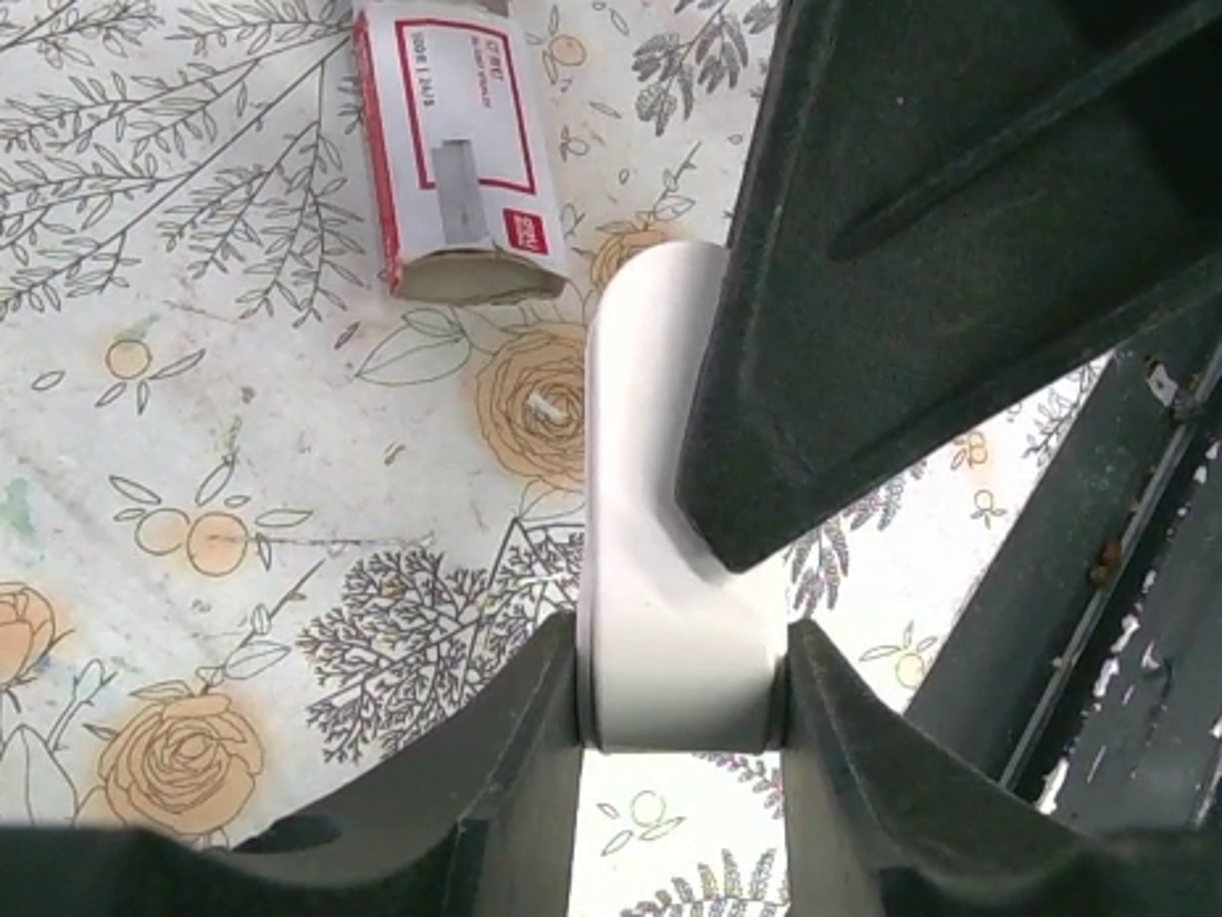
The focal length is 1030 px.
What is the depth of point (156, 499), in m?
0.199
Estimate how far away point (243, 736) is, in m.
0.193
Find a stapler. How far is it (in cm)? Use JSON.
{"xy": [643, 617], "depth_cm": 11.7}
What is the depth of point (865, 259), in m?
0.105
